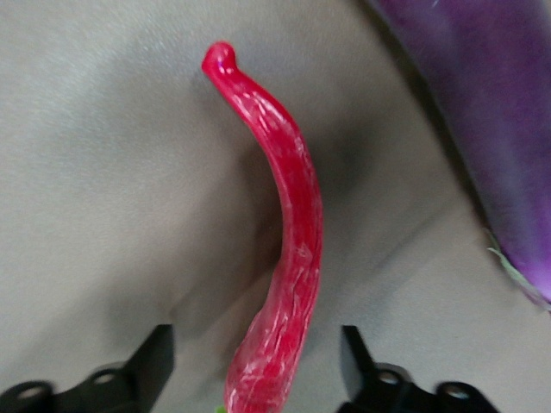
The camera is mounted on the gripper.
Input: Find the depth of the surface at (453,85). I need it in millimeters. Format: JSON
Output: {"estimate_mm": 121}
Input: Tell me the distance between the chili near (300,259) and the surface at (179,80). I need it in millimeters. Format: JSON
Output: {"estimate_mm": 80}
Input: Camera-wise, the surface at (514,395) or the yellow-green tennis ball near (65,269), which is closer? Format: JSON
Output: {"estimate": null}
